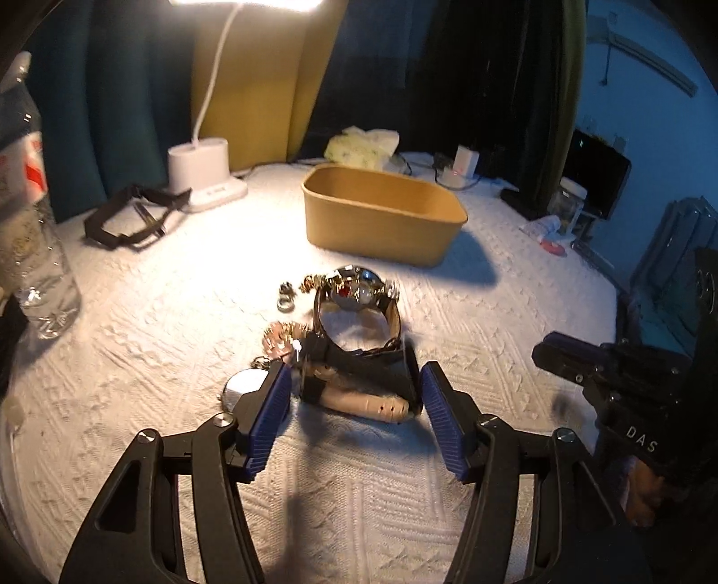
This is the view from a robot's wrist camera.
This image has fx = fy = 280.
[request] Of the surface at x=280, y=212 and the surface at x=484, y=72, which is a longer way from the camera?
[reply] the surface at x=484, y=72
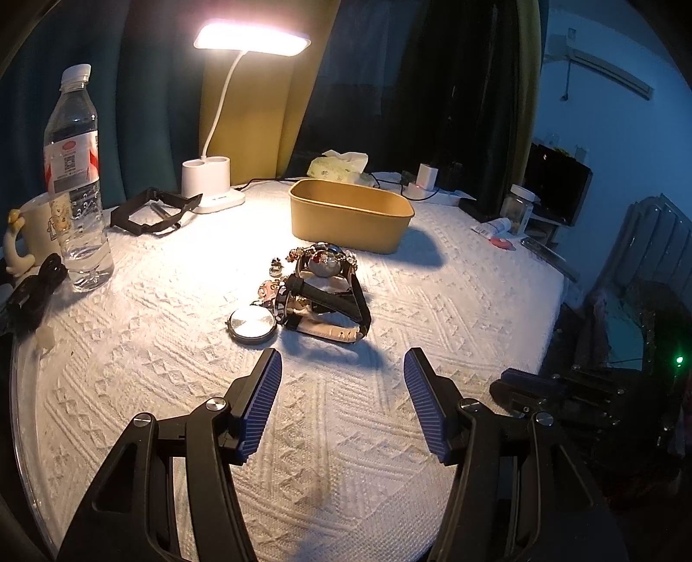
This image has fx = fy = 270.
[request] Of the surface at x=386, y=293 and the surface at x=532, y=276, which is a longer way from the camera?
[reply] the surface at x=532, y=276
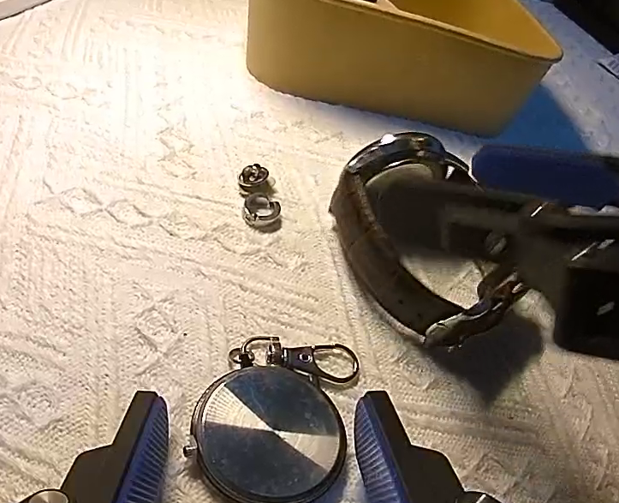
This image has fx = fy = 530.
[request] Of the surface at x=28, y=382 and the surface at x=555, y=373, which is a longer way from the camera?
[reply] the surface at x=555, y=373
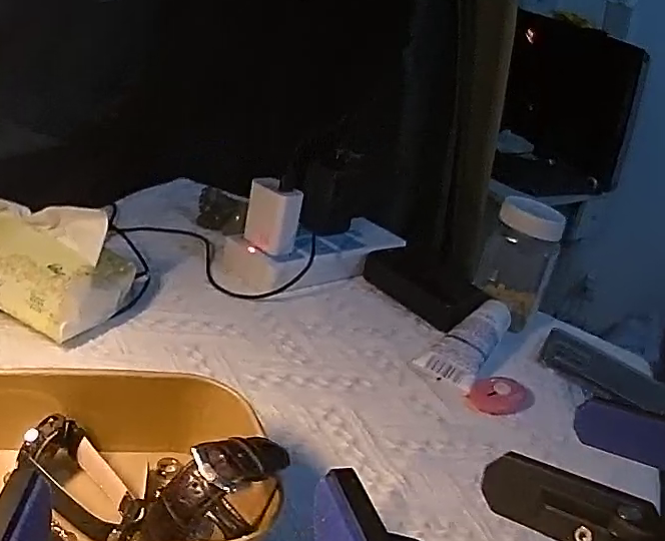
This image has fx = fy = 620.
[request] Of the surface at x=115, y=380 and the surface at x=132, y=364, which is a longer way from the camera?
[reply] the surface at x=132, y=364
